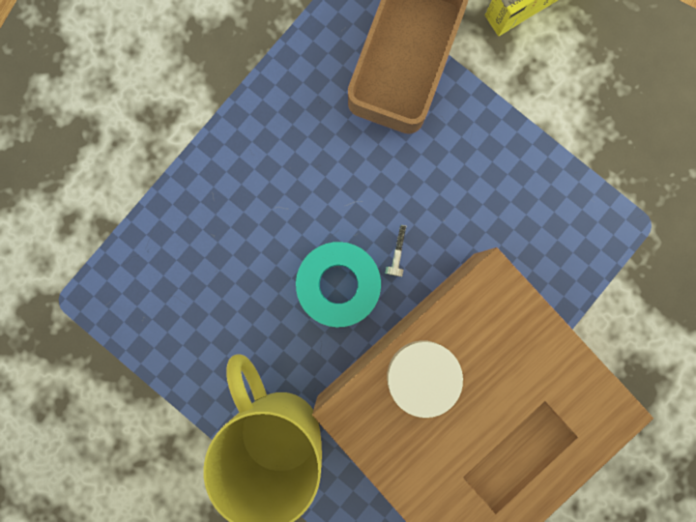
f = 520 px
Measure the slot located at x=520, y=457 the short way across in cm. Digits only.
3

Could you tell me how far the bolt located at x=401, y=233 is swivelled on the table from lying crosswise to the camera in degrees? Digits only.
79

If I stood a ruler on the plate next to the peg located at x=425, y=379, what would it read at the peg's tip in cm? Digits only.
1

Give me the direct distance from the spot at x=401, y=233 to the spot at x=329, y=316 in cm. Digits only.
9

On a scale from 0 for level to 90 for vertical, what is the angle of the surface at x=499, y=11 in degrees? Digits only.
90

